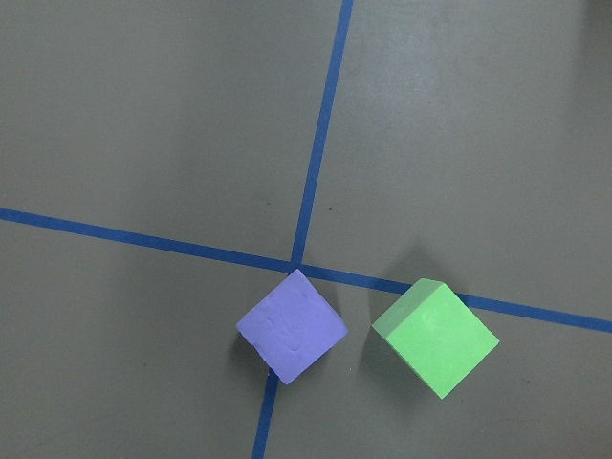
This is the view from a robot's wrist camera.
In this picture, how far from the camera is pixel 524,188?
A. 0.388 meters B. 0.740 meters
A
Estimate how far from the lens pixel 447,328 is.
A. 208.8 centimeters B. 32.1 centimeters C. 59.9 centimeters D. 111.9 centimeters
B
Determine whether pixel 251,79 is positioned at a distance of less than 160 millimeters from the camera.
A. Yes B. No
B
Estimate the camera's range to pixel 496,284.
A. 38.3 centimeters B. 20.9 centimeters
A
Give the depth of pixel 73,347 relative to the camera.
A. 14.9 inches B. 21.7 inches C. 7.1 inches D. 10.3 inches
A
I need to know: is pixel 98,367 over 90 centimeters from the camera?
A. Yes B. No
B
